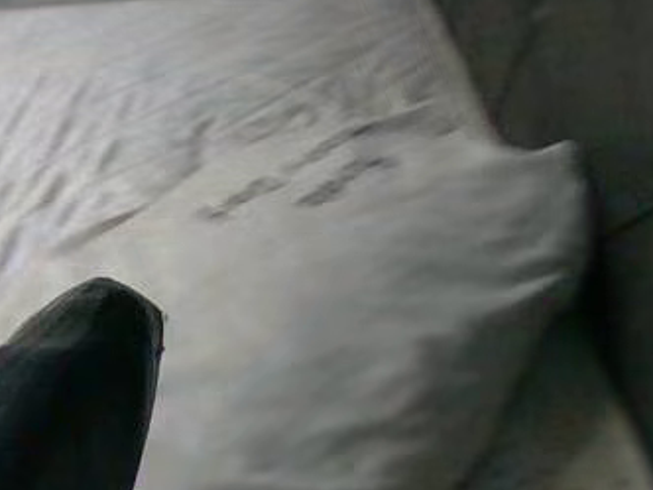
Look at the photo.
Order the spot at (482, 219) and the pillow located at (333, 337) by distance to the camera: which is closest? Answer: The pillow located at (333, 337) is closer.
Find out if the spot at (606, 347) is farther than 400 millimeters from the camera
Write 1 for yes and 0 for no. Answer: 1
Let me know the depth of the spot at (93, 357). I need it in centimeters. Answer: About 7.9 centimeters from the camera.
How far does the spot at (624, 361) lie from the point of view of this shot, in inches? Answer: Depth: 20.9 inches.
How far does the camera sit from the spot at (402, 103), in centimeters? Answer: About 97.8 centimeters from the camera.
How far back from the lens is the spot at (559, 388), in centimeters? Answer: It's roughly 56.7 centimeters from the lens.
